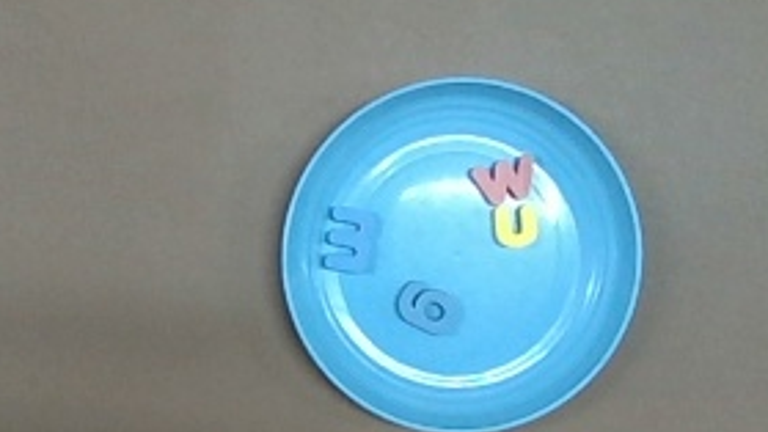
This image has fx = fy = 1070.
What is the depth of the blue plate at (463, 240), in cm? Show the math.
True size ≈ 19.7 cm
Opposite edges: (282, 255), (640, 255)
Size in the image = 640 - 282 = 358 px
Distance from the camera = focal length · true size / size in the image = 1070 · 19.7 / 358 = 58.9 cm
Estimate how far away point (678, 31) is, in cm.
59.4
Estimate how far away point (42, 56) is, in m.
0.615
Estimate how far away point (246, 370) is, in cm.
62.1
